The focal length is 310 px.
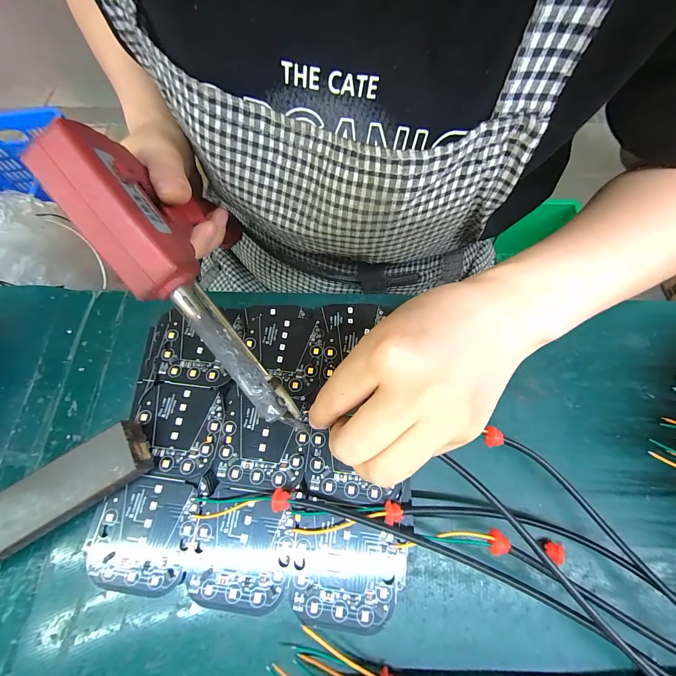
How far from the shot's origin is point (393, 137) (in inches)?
6.34

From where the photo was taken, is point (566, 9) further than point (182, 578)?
No

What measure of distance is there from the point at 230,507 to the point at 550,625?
0.180 metres

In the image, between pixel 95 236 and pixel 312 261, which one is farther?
pixel 312 261

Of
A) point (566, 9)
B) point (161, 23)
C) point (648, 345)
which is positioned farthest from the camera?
point (648, 345)

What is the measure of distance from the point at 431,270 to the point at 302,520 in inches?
9.67

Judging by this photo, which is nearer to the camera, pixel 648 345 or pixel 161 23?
pixel 161 23

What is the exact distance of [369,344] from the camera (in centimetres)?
12.5

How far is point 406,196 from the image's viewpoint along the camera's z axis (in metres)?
0.159

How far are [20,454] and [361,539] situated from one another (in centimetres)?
21.9

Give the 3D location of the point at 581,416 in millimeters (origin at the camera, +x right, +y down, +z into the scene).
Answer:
(156, 50, 198)

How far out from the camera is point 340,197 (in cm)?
17.1

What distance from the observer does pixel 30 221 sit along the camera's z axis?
1.404ft

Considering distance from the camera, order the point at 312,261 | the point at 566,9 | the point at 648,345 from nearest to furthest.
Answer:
the point at 566,9 < the point at 648,345 < the point at 312,261

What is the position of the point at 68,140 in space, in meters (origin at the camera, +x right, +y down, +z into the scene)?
(-0.115, -0.084, 0.130)

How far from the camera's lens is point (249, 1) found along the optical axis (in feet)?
0.488

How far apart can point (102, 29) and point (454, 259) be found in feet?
1.136

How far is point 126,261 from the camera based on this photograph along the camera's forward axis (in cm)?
13.8

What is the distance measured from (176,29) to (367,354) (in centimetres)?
18.4

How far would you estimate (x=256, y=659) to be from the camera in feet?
0.518

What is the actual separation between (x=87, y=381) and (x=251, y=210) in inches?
6.45

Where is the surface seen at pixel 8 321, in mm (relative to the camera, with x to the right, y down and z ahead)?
(-247, -12, 227)

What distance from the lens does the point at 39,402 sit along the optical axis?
20.6 centimetres
